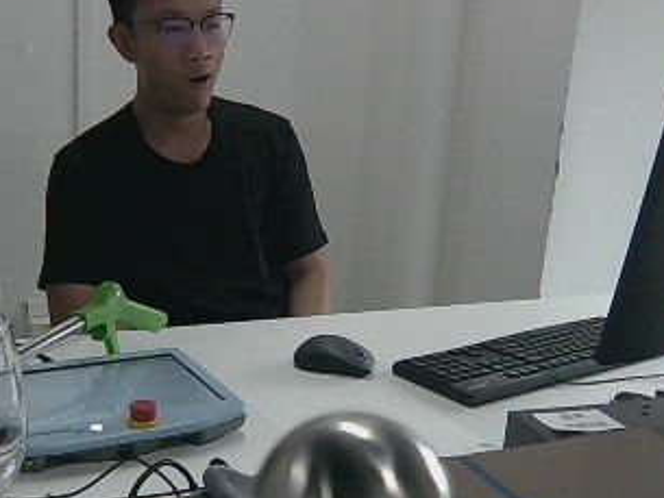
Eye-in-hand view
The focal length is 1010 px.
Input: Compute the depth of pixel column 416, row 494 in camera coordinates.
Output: That's 0.11 m.
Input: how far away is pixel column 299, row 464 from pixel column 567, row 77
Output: That's roughly 2.35 m.
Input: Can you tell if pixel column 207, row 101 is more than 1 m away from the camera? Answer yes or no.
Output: Yes
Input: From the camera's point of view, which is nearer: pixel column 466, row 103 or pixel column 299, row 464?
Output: Should be pixel column 299, row 464.
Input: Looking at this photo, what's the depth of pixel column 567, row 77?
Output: About 2.36 m.
